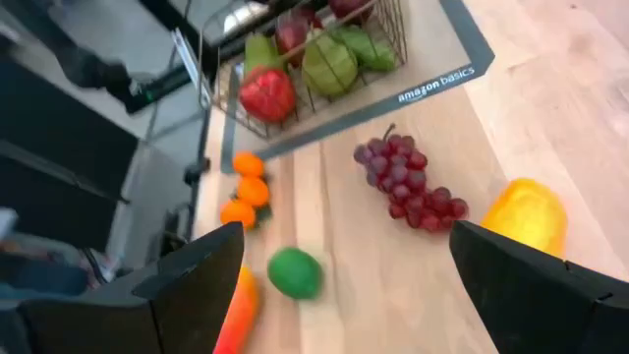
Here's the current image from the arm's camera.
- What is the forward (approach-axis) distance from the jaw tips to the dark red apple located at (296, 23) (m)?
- 0.422 meters
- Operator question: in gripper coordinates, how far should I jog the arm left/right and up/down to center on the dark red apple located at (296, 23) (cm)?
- 4.0 centimeters left, 10.7 centimeters up
